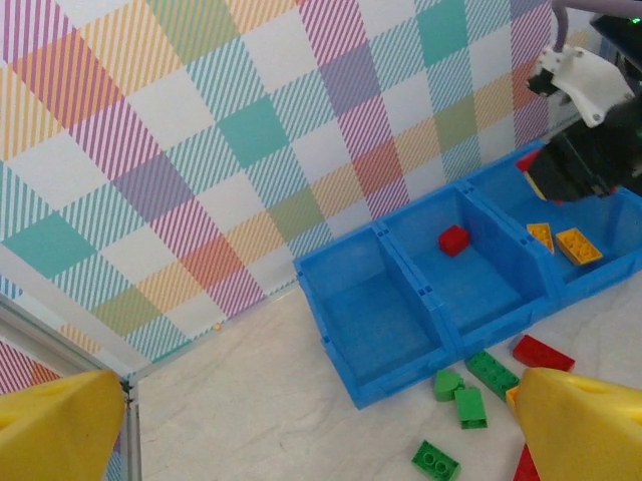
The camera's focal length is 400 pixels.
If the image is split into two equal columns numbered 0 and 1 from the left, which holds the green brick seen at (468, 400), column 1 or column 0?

column 1

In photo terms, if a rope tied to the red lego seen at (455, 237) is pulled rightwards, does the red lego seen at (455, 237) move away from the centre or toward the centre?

away from the centre

